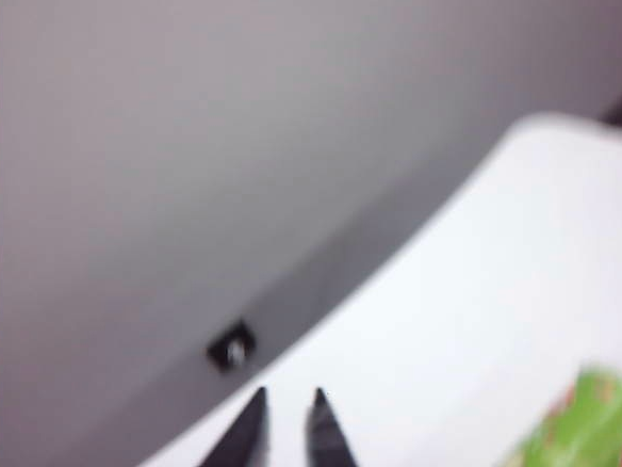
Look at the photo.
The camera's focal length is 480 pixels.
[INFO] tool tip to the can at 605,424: 32.2 cm
